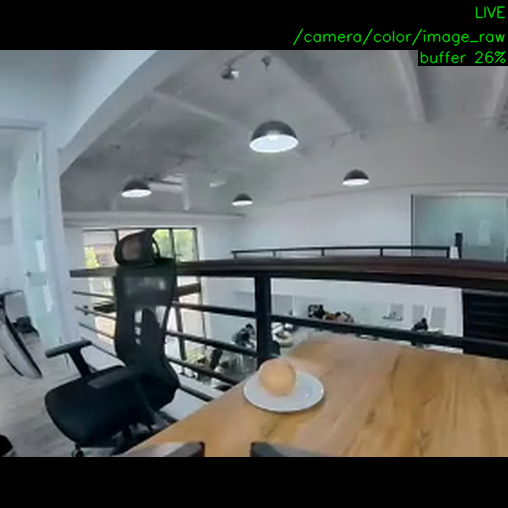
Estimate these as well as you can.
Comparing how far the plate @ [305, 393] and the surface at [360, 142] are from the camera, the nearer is the plate @ [305, 393].
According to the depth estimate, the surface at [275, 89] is 4.38 metres from the camera.
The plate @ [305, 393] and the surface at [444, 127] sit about 6.69 metres from each other.
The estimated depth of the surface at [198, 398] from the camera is 1.39 metres.
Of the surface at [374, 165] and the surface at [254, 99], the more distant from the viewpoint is the surface at [374, 165].
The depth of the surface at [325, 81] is 4.33 metres.
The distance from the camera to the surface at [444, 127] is 5.04 metres.
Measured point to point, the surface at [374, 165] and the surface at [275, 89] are 2.96 metres apart.
